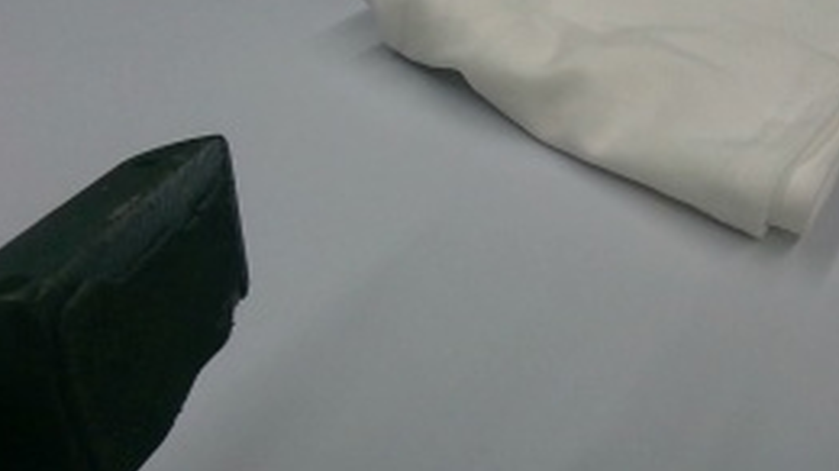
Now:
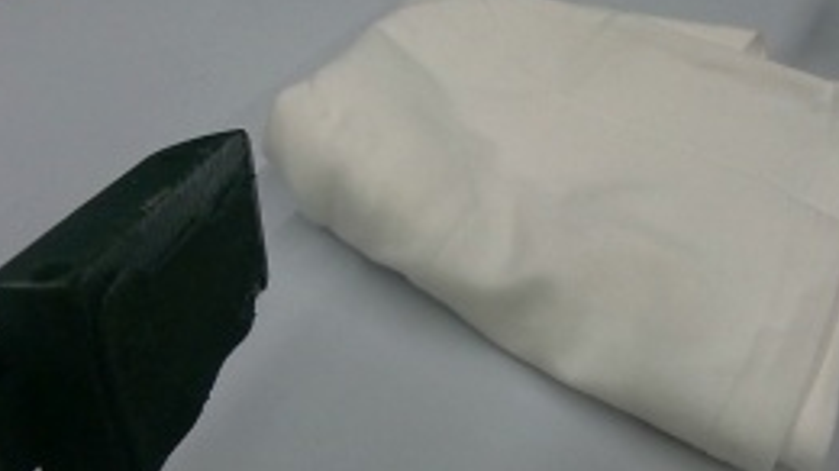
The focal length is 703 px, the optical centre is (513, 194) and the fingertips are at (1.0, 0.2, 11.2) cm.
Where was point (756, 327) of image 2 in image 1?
[765, 118]
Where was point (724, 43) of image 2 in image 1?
out of view
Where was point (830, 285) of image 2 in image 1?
[835, 97]
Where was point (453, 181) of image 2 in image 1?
[508, 6]
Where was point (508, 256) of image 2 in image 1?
[550, 57]
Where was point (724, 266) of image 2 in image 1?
[740, 78]
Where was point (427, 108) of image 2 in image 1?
out of view
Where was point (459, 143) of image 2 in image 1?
out of view
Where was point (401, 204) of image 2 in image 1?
[463, 11]
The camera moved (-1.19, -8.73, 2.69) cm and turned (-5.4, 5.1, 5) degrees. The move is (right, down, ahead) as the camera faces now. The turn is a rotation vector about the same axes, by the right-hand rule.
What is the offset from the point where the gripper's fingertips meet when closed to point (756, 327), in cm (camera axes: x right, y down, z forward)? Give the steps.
In image 1: (765, 118)
Lens distortion: small
Without the rotation = (765, 118) rotated by (5.4, -5.1, -5) degrees = (690, 34)
Parallax in y = 34 - 327 = -293 px
Pixels from centre = 34 - 194 = -160 px
Depth = (focal length * move down - pixels from centre * move ahead) / parallax = (703 * (-8.73) - (-160) * 2.69) / (-293) = (-6137.19 - (-430.4)) / (-293) = -5706.79 / (-293) = 19.5 cm
Right of the camera = (x - centre x) * depth / focal length = (756 - 513) * 19.5 / 703 = 6.7 cm
Down from the camera = (y - centre y) * depth / focal length = (327 - 194) * 19.5 / 703 = 3.7 cm
Offset = (right, down, depth) - fingertips = (6.7, 3.7, 19.5) - (1.0, 0.2, 11.2) = (5.7, 3.5, 8.3) cm
Between the fingers? no
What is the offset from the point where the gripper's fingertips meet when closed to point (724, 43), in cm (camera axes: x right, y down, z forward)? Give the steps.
In image 1: out of view, so can't triangulate
Depth: about 26.9 cm
Right of the camera = (x - centre x) * depth / focal length = (724 - 513) * 26.9 / 703 = 8.1 cm
Down from the camera = (y - centre y) * depth / focal length = (43 - 194) * 26.9 / 703 = -5.8 cm
Offset = (right, down, depth) - fingertips = (8.1, -5.8, 26.9) - (1.0, 0.2, 11.2) = (7.1, -6.0, 15.7) cm
Between the fingers? no
